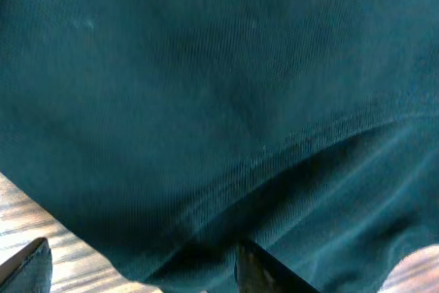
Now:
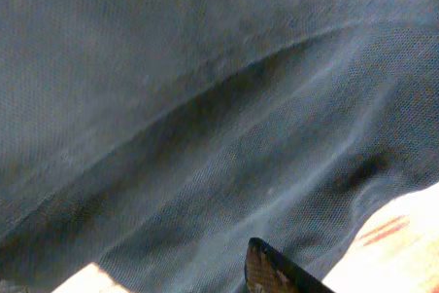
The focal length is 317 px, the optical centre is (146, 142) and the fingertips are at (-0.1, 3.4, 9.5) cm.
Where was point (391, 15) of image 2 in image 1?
[434, 111]
